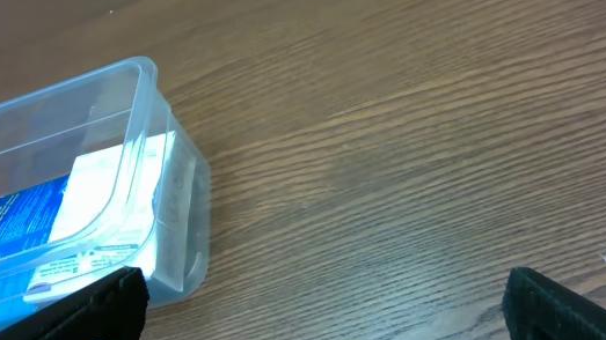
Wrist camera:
If the gripper moves 7.5 centimetres in the direction it points, is it still short of the container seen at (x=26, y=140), or not?

Yes.

What's the lateral misalignment of the container relative to the jaws, in cm? Answer in a sentence.

The left-right offset of the container with respect to the end effector is 21.3 centimetres left.

